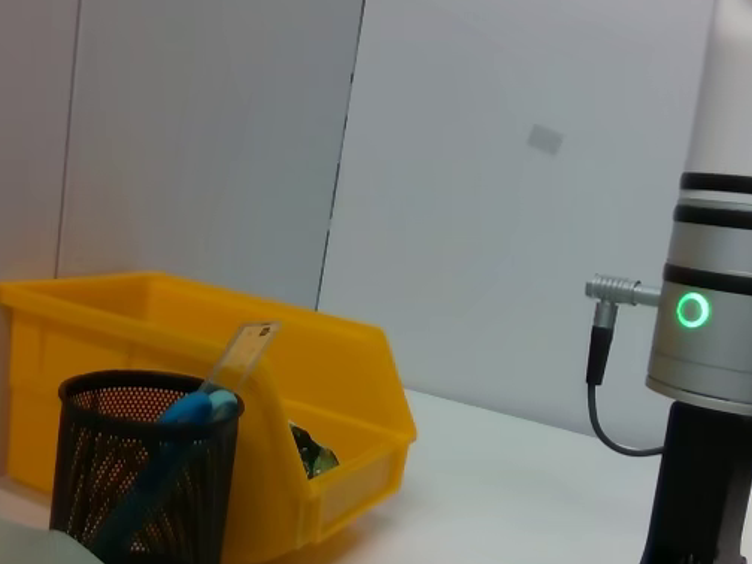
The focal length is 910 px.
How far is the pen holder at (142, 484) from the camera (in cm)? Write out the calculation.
Actual size ≈ 7.7 cm
Edge pixels: (52, 495), (225, 520)
Apparent size = √((225 − 52)² + (520 − 495)²) = 175 px
Depth = focal length × actual size / apparent size = 910 × 7.7 / 175 = 40.0 cm
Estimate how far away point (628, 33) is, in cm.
81.7
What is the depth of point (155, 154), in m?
0.633
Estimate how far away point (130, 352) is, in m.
0.486
